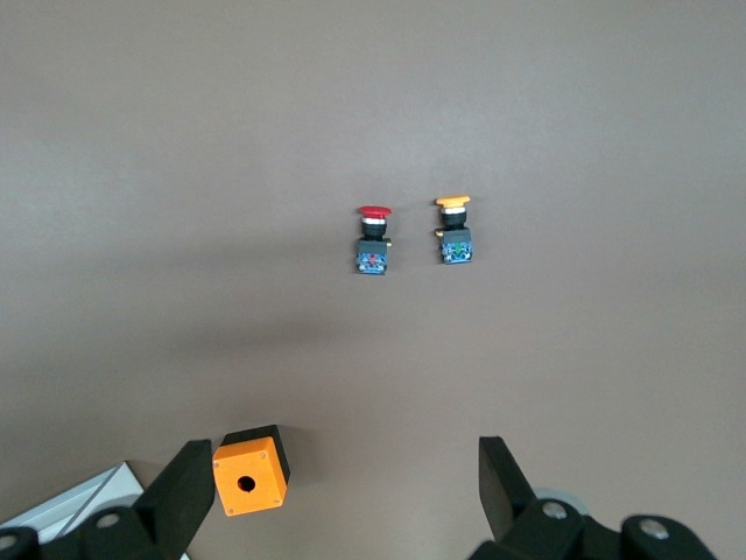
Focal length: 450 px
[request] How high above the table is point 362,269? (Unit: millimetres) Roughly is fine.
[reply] Its height is 25 mm.
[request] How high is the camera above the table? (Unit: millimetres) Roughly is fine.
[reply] It's 544 mm up.
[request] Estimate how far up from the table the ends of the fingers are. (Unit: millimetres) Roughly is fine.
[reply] I'd estimate 396 mm.
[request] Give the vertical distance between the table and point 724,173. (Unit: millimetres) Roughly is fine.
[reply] It's 0 mm up.
